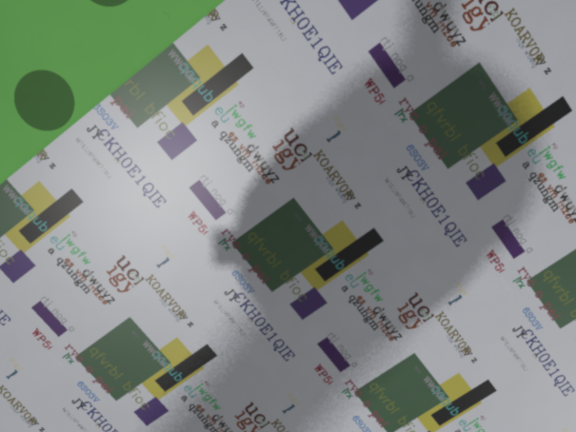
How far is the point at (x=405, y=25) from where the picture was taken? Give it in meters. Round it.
0.22 meters
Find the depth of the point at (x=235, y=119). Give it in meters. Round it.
0.23 meters
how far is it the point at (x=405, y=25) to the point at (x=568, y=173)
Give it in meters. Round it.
0.08 meters
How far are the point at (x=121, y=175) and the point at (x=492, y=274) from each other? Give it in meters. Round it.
0.14 meters
